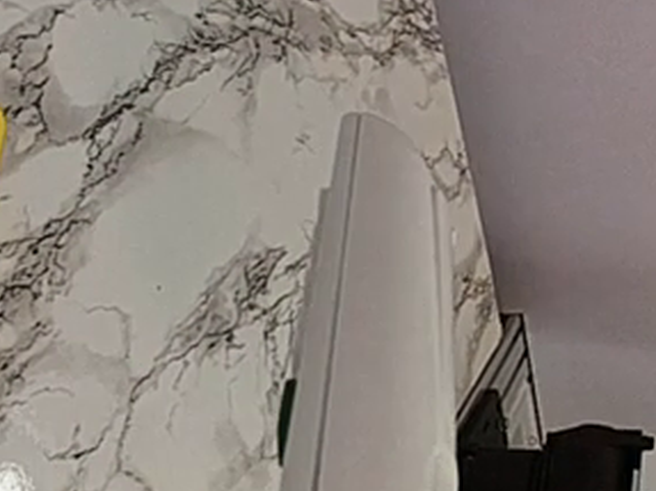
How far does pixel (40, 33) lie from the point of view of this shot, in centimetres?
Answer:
Roughly 28 centimetres.
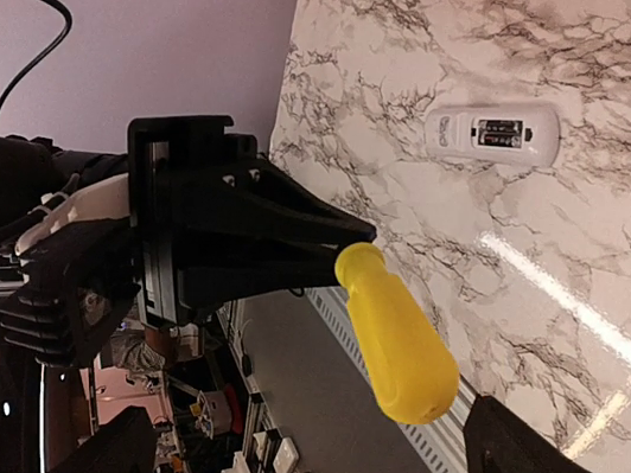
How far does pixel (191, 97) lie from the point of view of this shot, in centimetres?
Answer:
Roughly 72 centimetres.
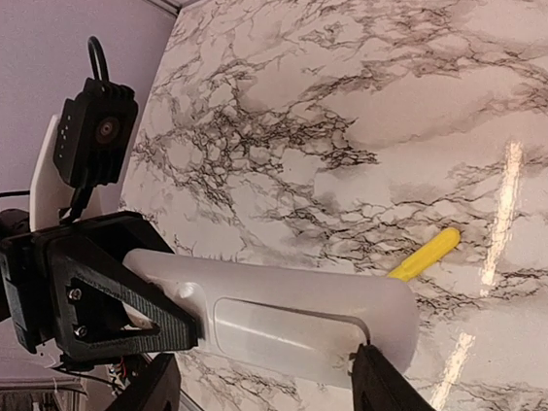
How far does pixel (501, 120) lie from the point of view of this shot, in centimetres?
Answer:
Roughly 25 centimetres.
